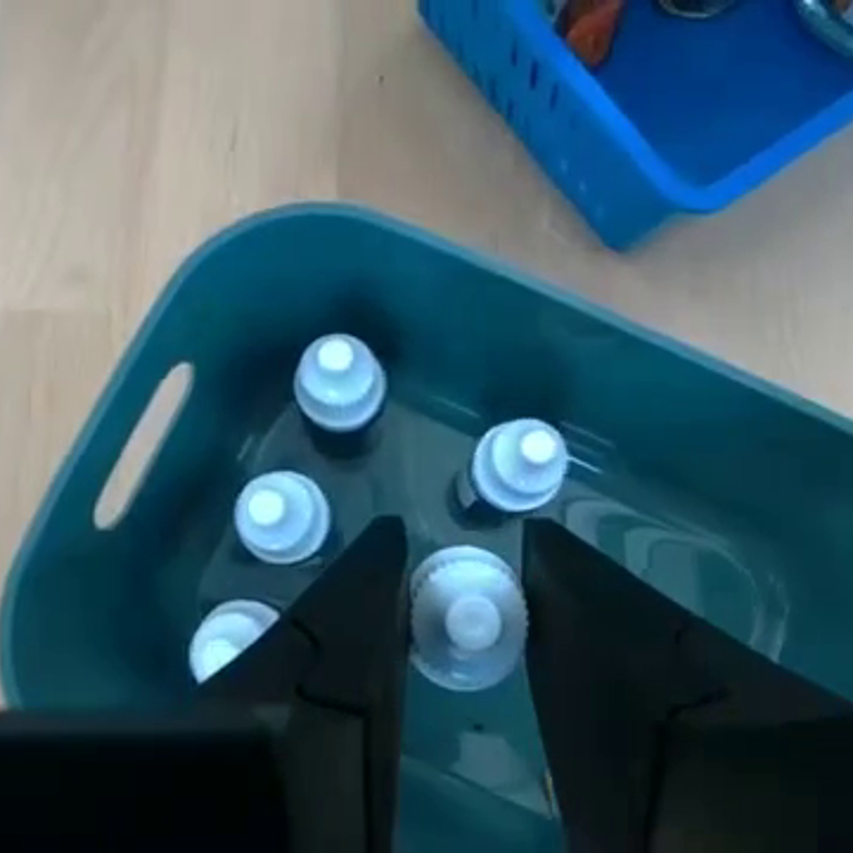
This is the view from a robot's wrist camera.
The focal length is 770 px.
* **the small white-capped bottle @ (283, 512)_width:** 0.7in
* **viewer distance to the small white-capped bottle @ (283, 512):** 5.5in
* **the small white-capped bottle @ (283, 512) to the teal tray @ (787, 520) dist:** 4.1in
